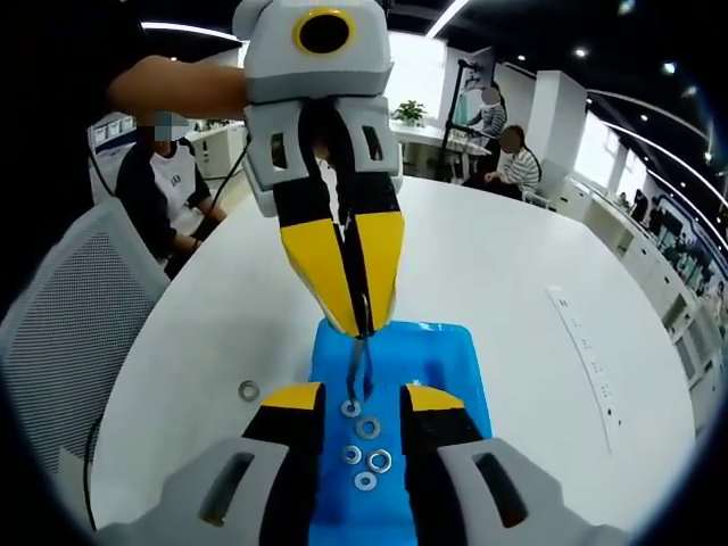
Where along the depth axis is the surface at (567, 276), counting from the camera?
~36cm.
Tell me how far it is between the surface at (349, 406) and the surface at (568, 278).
~47cm.
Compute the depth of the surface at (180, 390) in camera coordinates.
~16cm.
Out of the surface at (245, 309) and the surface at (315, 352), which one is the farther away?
The surface at (245, 309).
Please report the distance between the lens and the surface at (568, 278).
~35cm.
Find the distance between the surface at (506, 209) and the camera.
~57cm.
